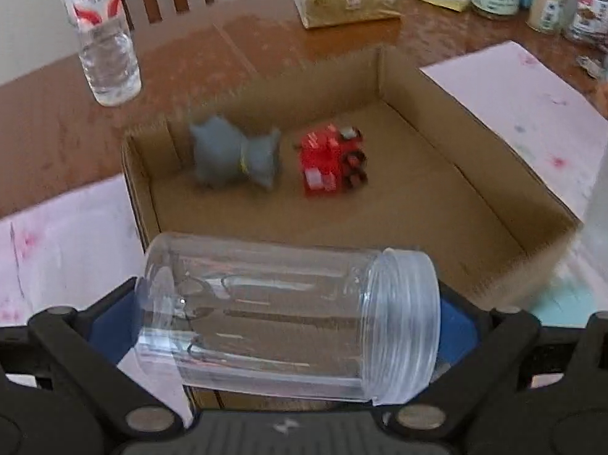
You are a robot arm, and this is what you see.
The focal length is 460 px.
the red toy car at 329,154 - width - 1.9in
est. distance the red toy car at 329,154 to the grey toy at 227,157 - 3.2in
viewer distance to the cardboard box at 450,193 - 13.7in
